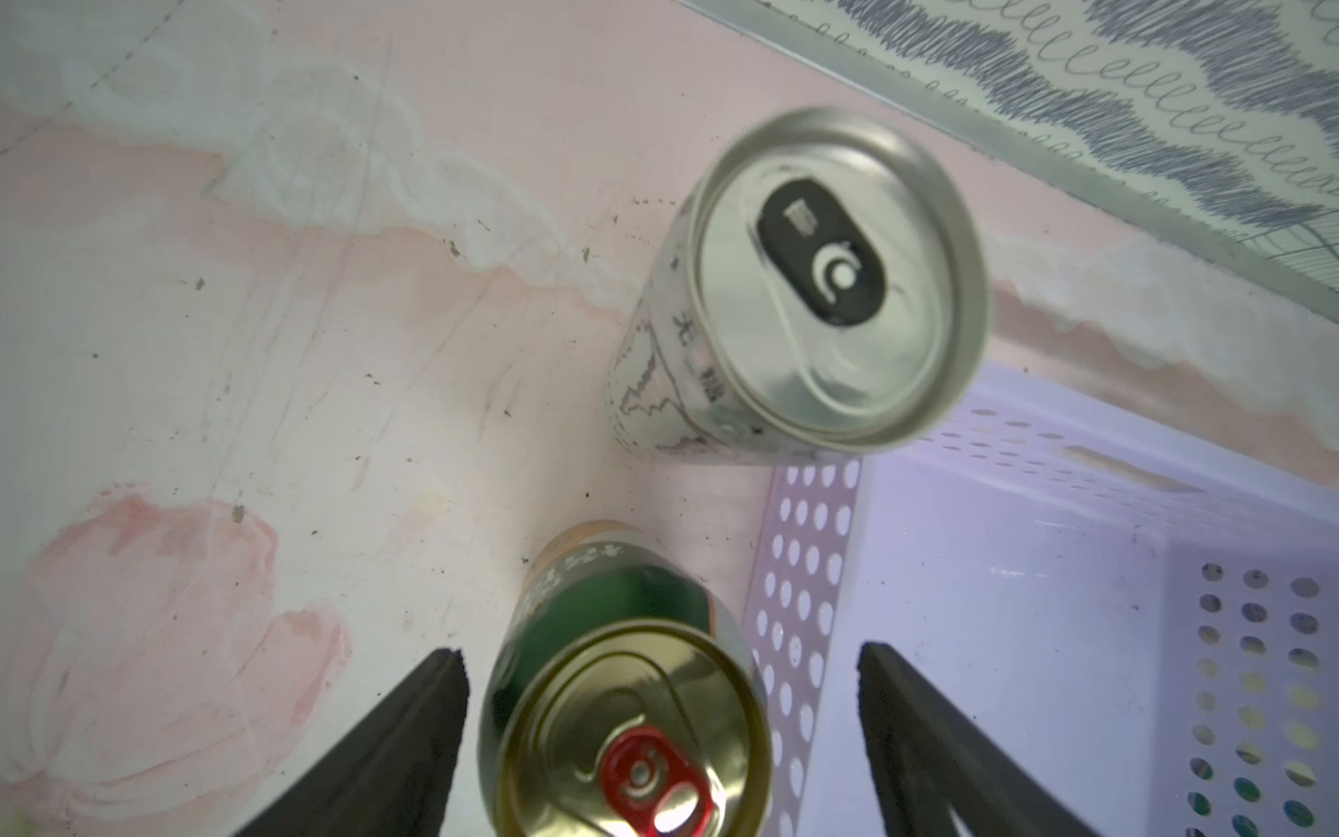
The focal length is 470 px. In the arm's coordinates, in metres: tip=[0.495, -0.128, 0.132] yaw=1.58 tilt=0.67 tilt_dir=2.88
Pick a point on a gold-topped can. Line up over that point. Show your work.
Gold-topped can: pixel (624, 731)
Spot straight below the gripper: (661, 673)
Gap right in the picture ~ -0.007 m
Gap up in the picture ~ -0.009 m
Picture right, in the arm's axes = (cos(yaw), sin(yaw)) = (cos(1.58), sin(1.58)) = (-0.009, 1.000)
Picture up, in the arm's axes = (-sin(yaw), cos(yaw)) = (-1.000, -0.009)
Move = gap right * picture right + gap up * picture up = -0.007 * (-0.009, 1.000) + (-0.009) * (-1.000, -0.009) = (0.009, -0.007) m
Target = tip + move = (0.495, -0.128) + (0.009, -0.007) = (0.504, -0.135) m
Distance to move = sqrt(0.009**2 + (-0.007)**2) = 0.011 m
Lined up before the move (within 0.02 m)? 0.011 < 0.02, so yes
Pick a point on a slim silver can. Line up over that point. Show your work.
Slim silver can: pixel (833, 282)
Spot straight below the gripper: (661, 673)
Gap right in the picture ~ 0.022 m
Gap up in the picture ~ 0.066 m
Picture right, in the arm's axes = (cos(yaw), sin(yaw)) = (cos(1.58), sin(1.58)) = (-0.009, 1.000)
Picture up, in the arm's axes = (-sin(yaw), cos(yaw)) = (-1.000, -0.009)
Move = gap right * picture right + gap up * picture up = 0.022 * (-0.009, 1.000) + 0.066 * (-1.000, -0.009) = (-0.066, 0.021) m
Target = tip + move = (0.495, -0.128) + (-0.066, 0.021) = (0.429, -0.107) m
Distance to move = sqrt((-0.066)**2 + 0.021**2) = 0.069 m
Lined up before the move (within 0.02 m)? 0.069 >= 0.02, so no
